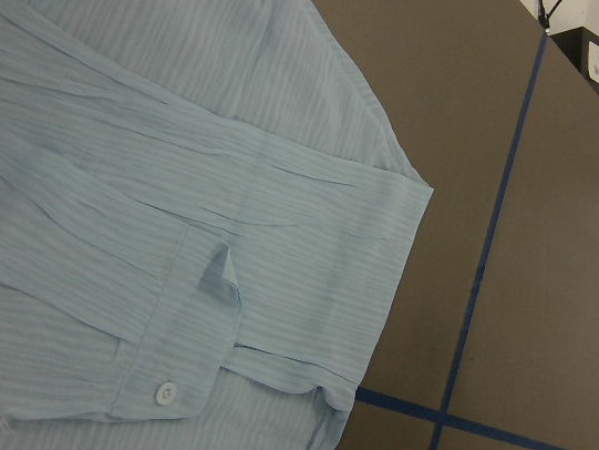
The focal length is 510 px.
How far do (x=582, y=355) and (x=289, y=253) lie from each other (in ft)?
1.423

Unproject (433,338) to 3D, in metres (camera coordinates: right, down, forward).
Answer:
(0.113, 0.096, 0.435)

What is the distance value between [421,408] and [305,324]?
0.499 ft

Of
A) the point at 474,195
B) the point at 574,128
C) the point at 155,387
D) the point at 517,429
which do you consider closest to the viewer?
the point at 155,387

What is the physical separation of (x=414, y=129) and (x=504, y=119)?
129 millimetres

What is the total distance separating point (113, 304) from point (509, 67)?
421 millimetres

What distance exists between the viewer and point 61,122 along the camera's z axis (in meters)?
0.262

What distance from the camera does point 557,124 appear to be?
21.58 inches

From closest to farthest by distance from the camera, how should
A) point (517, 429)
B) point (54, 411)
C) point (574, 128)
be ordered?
point (54, 411), point (517, 429), point (574, 128)

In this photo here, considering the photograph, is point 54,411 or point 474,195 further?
point 474,195

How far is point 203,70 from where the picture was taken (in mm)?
307

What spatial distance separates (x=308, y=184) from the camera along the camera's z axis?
353 millimetres

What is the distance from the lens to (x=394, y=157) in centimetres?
40.2

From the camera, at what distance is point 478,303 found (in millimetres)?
471

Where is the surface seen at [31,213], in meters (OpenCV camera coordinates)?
(-0.131, -0.006, 0.255)

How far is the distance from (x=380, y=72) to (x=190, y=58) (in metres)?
0.157

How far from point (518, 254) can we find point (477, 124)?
13.9cm

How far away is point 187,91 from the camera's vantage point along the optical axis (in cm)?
30.3

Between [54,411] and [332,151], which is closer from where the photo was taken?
[54,411]

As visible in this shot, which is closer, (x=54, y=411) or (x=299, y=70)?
(x=54, y=411)

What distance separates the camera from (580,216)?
581mm

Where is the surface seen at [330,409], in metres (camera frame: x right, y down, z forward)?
(0.022, 0.128, 0.362)

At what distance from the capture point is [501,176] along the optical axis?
0.488 meters
